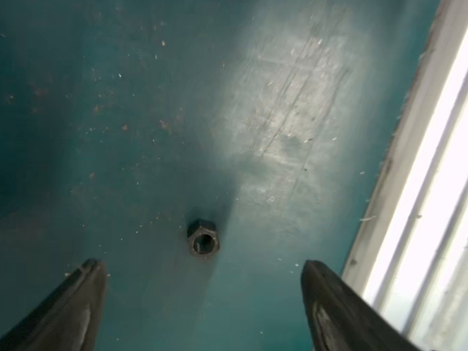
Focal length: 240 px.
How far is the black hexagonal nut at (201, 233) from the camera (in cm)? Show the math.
True size ≈ 2.2 cm
Edge pixels: (199, 219), (206, 258)
Size in pixels = √((206 − 199)² + (258 − 219)²) = 40 px
Depth = focal length × true size ÷ size in pixels = 240 × 2.2 ÷ 40 = 13.2 cm
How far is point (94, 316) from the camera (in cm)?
8.6
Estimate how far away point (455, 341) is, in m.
0.17
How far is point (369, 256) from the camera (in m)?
0.16
